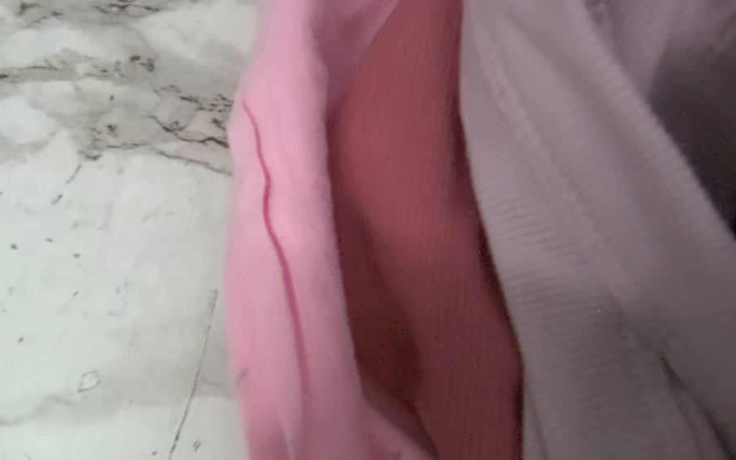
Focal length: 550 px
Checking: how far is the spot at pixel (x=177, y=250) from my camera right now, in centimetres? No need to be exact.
15

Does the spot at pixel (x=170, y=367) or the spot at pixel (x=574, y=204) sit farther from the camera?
spot at pixel (x=170, y=367)

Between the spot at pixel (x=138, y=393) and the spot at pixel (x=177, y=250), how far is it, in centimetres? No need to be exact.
4

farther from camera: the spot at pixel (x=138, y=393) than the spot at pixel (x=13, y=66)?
No.

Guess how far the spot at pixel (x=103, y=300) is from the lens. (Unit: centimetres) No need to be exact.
14

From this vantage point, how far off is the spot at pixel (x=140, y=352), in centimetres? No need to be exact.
14

